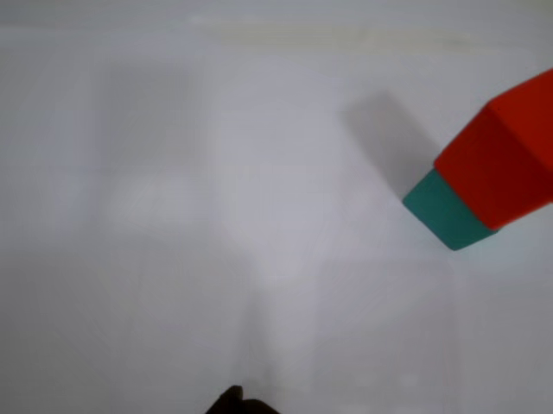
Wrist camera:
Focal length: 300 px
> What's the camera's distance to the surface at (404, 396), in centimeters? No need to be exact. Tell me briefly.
The surface at (404, 396) is at a depth of 13cm.
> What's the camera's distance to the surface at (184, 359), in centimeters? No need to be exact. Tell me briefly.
The surface at (184, 359) is at a depth of 14cm.
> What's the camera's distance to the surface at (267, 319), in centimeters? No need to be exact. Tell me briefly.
The surface at (267, 319) is at a depth of 14cm.
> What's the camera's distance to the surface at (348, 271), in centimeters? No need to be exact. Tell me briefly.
The surface at (348, 271) is at a depth of 14cm.
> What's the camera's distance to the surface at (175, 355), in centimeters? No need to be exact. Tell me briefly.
The surface at (175, 355) is at a depth of 14cm.
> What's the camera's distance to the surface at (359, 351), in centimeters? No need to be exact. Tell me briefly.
The surface at (359, 351) is at a depth of 14cm.
